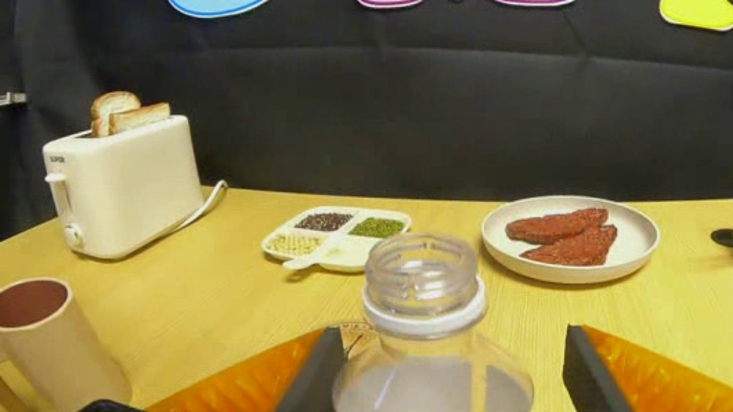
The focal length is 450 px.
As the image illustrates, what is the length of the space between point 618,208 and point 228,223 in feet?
1.643

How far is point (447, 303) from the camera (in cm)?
11.0

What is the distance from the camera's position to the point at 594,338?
12.9 cm

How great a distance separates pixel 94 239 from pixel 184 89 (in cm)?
39.2

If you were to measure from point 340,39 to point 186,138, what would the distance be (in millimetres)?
282

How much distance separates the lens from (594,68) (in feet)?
1.797

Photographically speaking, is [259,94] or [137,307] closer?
[137,307]

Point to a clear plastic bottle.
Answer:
[433, 409]

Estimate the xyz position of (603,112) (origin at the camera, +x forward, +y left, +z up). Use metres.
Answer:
(0.567, -0.335, 0.149)

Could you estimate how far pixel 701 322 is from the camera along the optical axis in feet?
0.935

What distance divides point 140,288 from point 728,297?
1.883ft

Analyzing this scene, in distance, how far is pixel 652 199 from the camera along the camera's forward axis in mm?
591

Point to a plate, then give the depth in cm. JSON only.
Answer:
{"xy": [570, 239], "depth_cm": 43.5}

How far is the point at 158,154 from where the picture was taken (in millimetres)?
546

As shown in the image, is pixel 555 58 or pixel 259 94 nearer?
pixel 555 58

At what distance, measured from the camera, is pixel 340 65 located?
650 millimetres

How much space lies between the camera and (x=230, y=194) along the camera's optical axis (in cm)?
75.1

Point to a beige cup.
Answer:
(44,343)

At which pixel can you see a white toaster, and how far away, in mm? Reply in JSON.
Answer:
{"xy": [123, 181], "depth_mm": 496}

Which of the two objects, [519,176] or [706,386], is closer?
[706,386]

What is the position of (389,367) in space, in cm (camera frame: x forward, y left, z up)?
(12.3, -0.4, -5.3)
